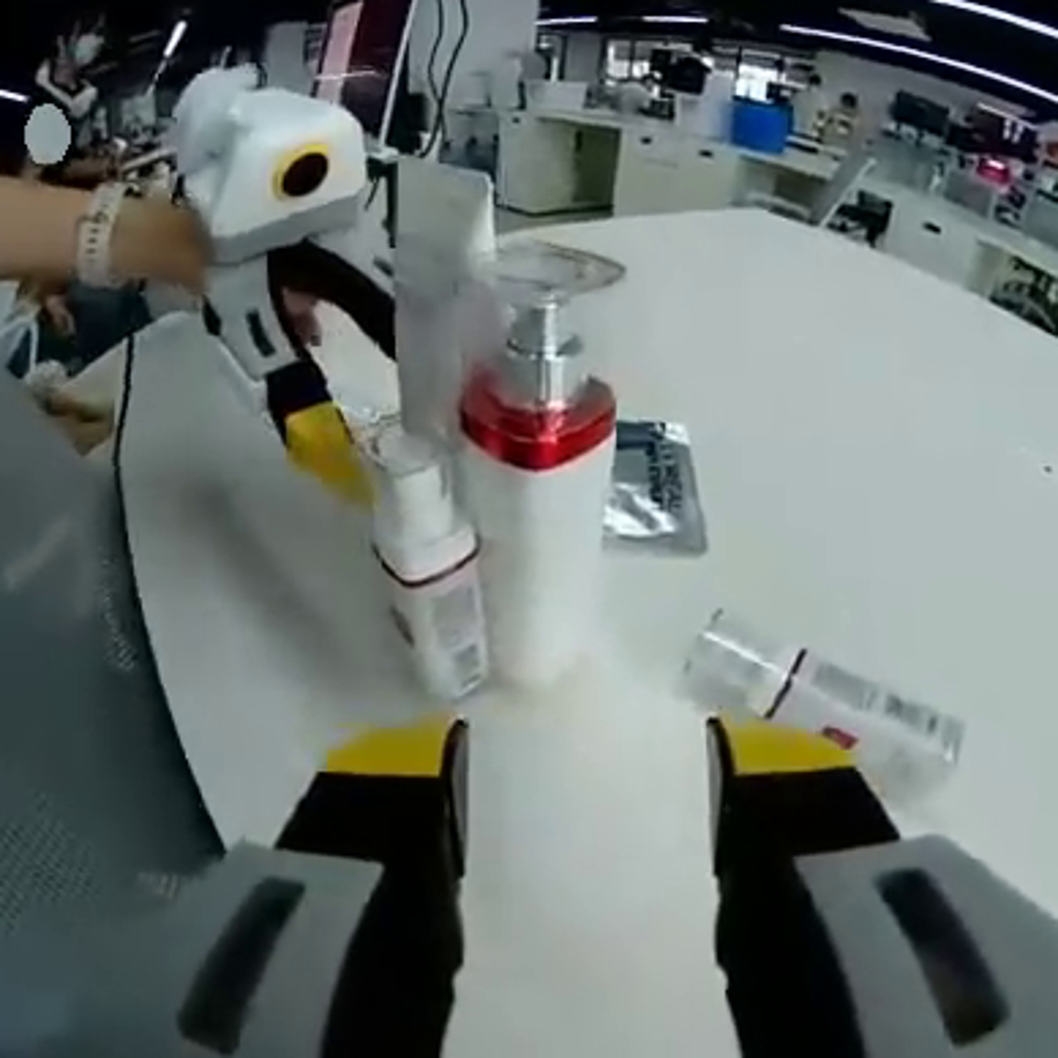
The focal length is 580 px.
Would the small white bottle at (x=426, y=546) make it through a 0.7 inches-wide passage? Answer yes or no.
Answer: no
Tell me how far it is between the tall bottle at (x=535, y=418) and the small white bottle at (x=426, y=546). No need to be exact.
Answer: 2 inches
